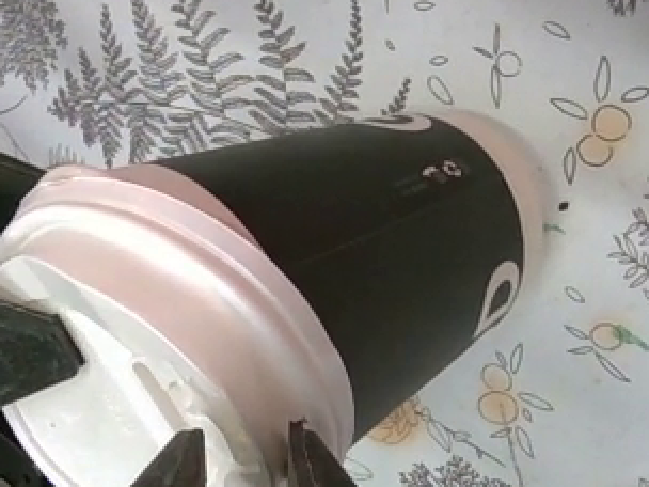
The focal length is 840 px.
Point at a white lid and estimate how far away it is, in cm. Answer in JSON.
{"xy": [193, 332], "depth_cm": 14.7}
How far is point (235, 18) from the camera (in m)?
0.27
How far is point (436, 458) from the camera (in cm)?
28.2
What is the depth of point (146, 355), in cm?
15.3
